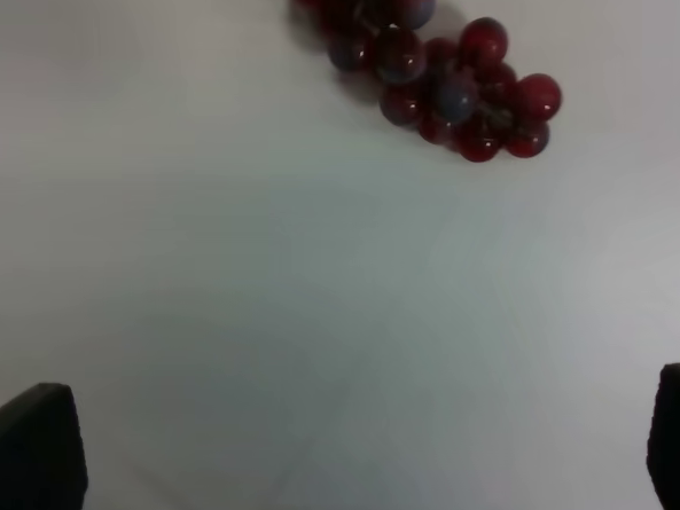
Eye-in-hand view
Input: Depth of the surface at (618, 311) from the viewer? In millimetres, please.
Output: 311 millimeters
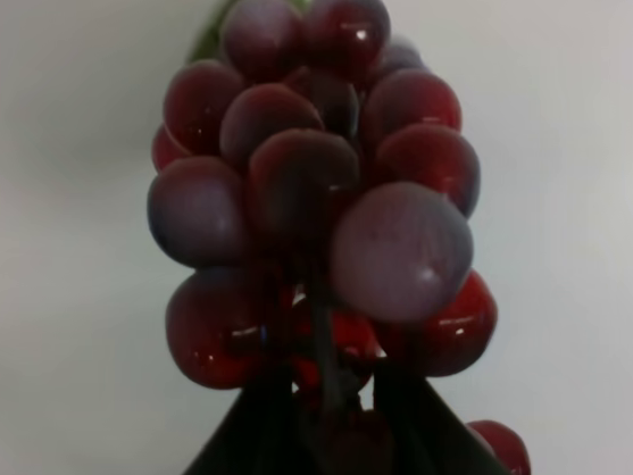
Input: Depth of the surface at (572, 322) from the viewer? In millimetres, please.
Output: 329 millimeters
